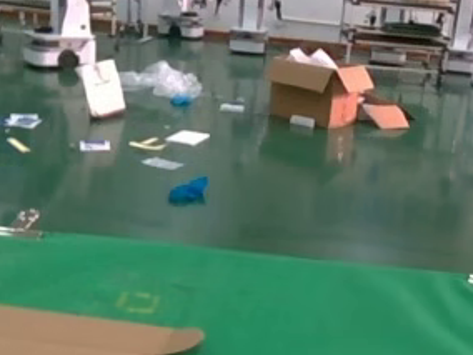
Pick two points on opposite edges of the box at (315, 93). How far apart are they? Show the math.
Actual size ≈ 60.5 cm
Edge pixels: (270, 89), (358, 98)
Apparent size = √((358 - 270)² + (98 - 89)²) = 88 px
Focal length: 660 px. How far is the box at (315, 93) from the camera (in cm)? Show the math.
Distance from the camera = focal length · actual size / apparent size = 660 · 60.5 / 88 = 453.8 cm
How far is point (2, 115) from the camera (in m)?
3.941
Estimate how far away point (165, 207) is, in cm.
289.7
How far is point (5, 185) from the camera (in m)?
2.934
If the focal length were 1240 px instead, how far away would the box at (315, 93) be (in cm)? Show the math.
Distance from the camera = focal length · actual size / apparent size = 1240 · 60.5 / 88 = 852.5 cm
